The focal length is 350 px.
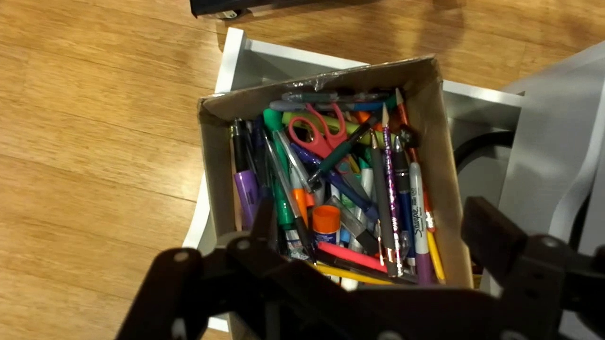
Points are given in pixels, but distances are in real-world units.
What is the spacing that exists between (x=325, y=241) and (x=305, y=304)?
0.247 metres

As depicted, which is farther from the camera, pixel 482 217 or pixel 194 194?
pixel 194 194

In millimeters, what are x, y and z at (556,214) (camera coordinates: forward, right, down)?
(265, 192, 33)

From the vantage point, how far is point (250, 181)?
31.0 cm

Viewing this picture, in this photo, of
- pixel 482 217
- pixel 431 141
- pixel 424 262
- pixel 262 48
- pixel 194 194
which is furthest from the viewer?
pixel 194 194

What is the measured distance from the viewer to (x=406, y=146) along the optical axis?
0.327 meters

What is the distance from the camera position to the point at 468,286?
0.279m

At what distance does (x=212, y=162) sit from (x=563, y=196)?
0.907 ft

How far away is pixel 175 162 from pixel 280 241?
610 mm

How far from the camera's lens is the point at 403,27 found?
824 millimetres

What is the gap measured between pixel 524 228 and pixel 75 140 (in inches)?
37.91

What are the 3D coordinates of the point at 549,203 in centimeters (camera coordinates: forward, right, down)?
(27.4, 19.4, 2.5)

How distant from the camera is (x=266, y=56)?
0.384m

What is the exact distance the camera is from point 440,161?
11.53 inches

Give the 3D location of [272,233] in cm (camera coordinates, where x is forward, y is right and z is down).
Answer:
(13.4, -1.3, 2.4)

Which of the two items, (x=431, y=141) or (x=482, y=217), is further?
(x=431, y=141)

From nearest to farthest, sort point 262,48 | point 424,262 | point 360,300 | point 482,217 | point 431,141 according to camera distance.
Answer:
point 360,300, point 482,217, point 431,141, point 424,262, point 262,48

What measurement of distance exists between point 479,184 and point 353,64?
0.255m

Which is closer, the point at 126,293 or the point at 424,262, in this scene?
the point at 424,262

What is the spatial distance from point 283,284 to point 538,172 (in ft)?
0.967

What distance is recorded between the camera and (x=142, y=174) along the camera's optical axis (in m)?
0.864

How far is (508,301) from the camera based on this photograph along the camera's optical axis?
0.263 feet

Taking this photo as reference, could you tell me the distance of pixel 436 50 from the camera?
81.9 cm
